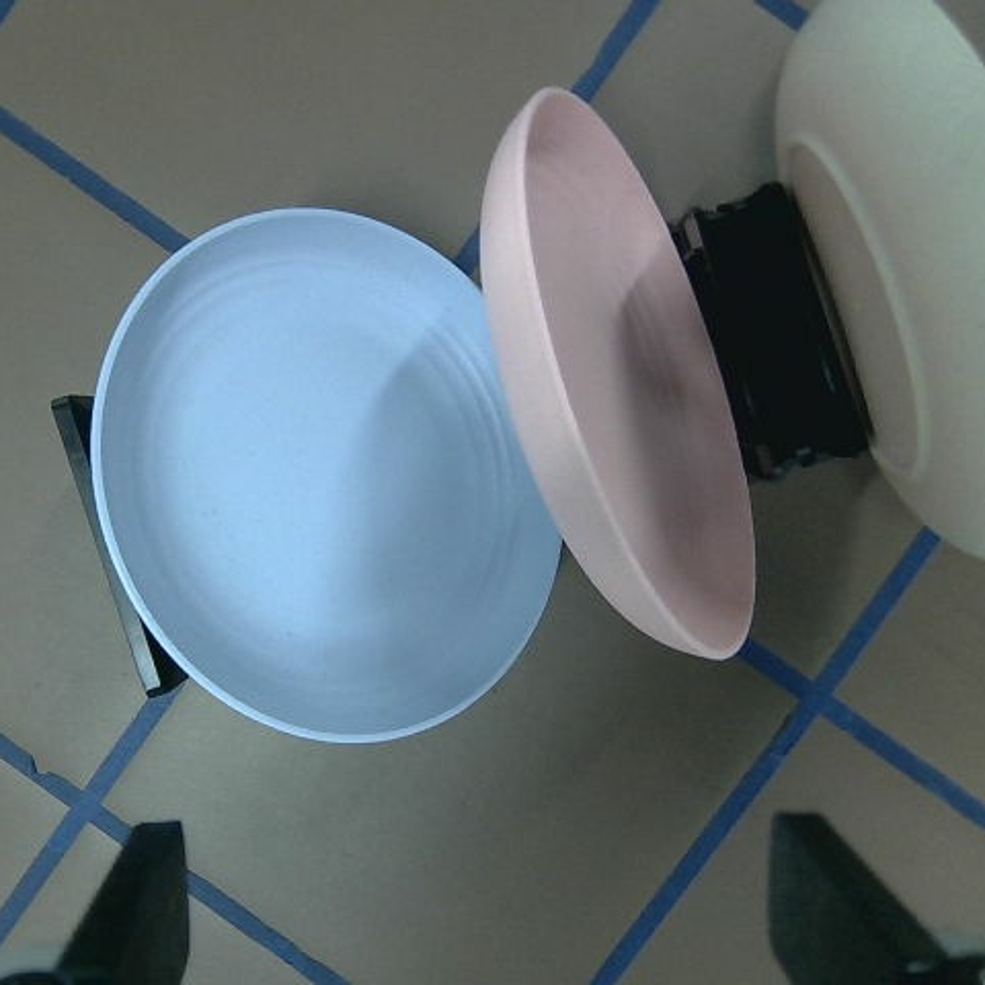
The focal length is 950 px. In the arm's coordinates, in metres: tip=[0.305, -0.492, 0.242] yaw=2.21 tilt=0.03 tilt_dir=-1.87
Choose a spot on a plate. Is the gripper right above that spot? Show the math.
Plate: pixel (331, 534)
Going straight down, the gripper lands at: (440, 597)
Error right in the picture ≈ -0.044 m
Error up in the picture ≈ 0.025 m
Picture right, in the arm's axes = (cos(yaw), sin(yaw)) = (cos(2.21), sin(2.21)) = (-0.597, 0.803)
Picture up, in the arm's axes = (-sin(yaw), cos(yaw)) = (-0.803, -0.597)
Move = error right · picture right + error up · picture up = -0.044 · (-0.597, 0.803) + 0.025 · (-0.803, -0.597) = (0.006, -0.050) m
New position = tip + move = (0.305, -0.492) + (0.006, -0.050) = (0.311, -0.542) m
Distance to move = √(0.006² + (-0.050)²) = 0.050 m
Lined up (within 0.02 m)? 0.050 ≥ 0.02, so no
